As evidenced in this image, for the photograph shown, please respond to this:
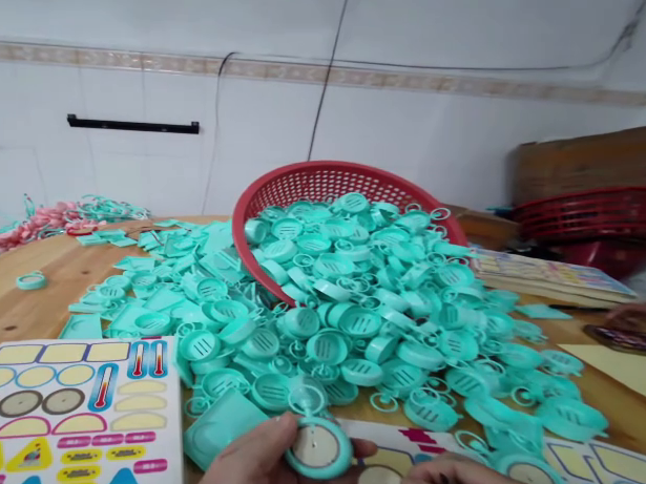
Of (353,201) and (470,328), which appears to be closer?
(470,328)

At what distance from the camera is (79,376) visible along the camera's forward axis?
0.879ft

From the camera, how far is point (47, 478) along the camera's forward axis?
166mm

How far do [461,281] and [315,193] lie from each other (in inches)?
12.62

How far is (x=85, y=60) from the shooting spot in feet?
3.82

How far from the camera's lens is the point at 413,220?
2.142ft

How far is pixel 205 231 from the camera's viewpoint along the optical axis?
675 mm

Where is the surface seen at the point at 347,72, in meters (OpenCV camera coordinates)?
(0.067, -0.897, 1.561)

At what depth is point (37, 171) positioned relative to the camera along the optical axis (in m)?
1.22

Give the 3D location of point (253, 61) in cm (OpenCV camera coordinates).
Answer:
(-28.6, -92.7, 139.3)

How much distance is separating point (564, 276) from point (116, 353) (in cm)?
96.8

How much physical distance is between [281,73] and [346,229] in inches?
49.98

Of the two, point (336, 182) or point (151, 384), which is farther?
point (336, 182)

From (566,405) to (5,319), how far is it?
726mm

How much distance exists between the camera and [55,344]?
30.8 cm

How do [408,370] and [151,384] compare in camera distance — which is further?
[408,370]

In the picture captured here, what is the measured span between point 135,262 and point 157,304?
219 mm

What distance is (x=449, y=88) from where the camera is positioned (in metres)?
1.75

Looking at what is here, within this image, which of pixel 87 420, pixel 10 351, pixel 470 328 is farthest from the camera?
pixel 470 328

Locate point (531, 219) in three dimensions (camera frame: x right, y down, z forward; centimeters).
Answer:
(88.9, -11.5, 187.9)

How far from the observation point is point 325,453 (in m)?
0.21

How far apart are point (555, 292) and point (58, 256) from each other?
1.08 meters

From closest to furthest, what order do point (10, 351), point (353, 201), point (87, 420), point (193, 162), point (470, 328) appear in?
1. point (87, 420)
2. point (10, 351)
3. point (470, 328)
4. point (353, 201)
5. point (193, 162)
